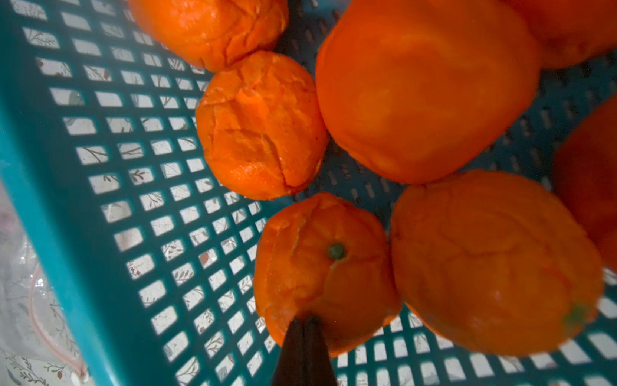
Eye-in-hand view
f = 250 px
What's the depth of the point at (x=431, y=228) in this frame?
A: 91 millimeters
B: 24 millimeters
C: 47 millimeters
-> A
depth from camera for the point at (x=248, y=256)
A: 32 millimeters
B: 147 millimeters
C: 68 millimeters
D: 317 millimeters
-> B
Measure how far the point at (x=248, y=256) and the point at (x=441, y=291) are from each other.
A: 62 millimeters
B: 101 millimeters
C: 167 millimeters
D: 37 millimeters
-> B
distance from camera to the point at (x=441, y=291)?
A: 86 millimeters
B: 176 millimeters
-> A
